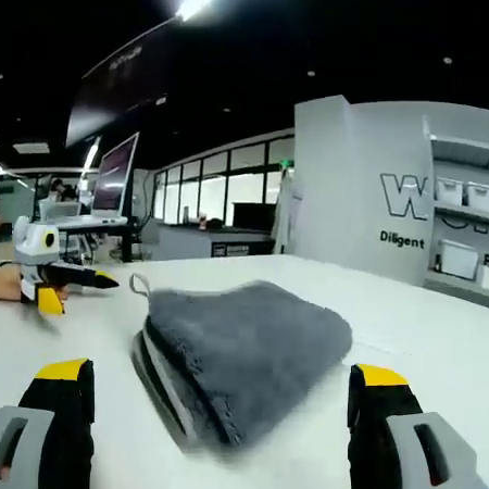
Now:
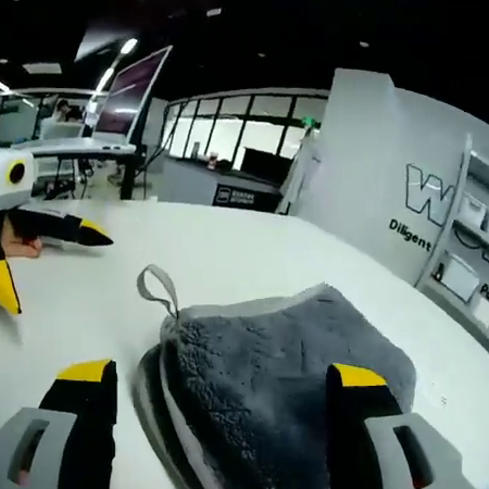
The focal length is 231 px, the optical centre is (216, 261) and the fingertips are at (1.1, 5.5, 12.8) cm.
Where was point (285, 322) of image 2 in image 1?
[229, 302]
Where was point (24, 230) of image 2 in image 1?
[56, 280]
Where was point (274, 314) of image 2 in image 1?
[219, 297]
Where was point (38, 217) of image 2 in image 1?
[65, 271]
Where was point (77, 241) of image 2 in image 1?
[94, 286]
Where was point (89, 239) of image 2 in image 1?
[102, 284]
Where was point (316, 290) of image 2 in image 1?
[253, 283]
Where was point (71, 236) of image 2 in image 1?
[89, 283]
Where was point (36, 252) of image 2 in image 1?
[65, 296]
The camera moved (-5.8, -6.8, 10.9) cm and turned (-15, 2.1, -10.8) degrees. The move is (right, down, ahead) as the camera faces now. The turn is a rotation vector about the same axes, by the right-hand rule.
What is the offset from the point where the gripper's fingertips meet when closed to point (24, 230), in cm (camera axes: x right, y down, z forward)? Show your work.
Same point in image 1: (56, 280)
Lens distortion: too large to triangulate
Estimated depth: about 20.3 cm
Right of the camera: about -22.9 cm
Down from the camera: about -3.6 cm
Offset = (right, down, depth) - fingertips = (-22.9, -3.6, 20.3) - (1.1, 5.5, 12.8) = (-24.0, -9.1, 7.5) cm
Between the fingers? no
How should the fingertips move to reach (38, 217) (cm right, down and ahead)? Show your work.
Same point in image 1: (65, 271)
Lens distortion: too large to triangulate
Estimated depth: about 20.7 cm
Right of the camera: about -20.7 cm
Down from the camera: about -5.1 cm
Offset = (right, down, depth) - fingertips = (-20.7, -5.1, 20.7) - (1.1, 5.5, 12.8) = (-21.8, -10.6, 7.9) cm
Between the fingers? no
